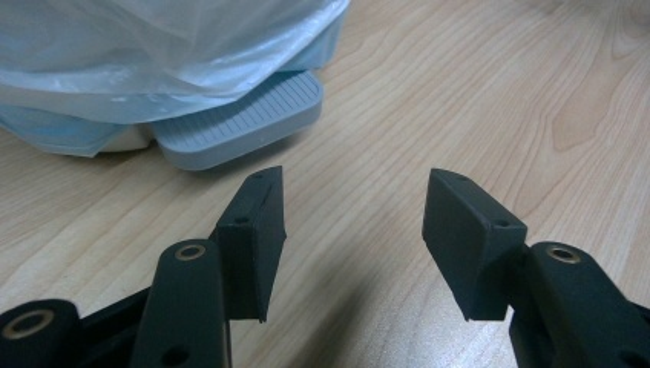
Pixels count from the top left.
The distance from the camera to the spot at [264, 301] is 7.9 cm.
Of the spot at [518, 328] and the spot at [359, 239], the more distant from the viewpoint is the spot at [359, 239].
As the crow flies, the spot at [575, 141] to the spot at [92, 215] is 24.0 cm.
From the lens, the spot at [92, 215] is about 13.0 cm away.
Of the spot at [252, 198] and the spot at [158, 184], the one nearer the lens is the spot at [252, 198].
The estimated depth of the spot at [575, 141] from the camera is 18.4 cm.
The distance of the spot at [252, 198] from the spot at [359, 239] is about 6.6 cm.
